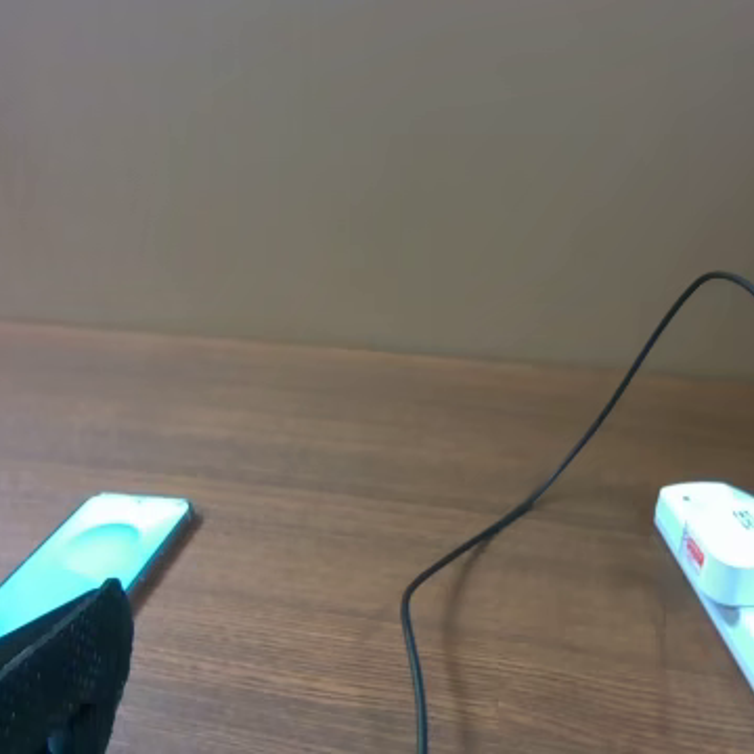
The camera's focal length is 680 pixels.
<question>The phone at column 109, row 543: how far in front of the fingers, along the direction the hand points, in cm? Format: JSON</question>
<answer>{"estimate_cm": 22.9}</answer>
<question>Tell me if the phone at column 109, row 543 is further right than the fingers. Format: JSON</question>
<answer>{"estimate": false}</answer>
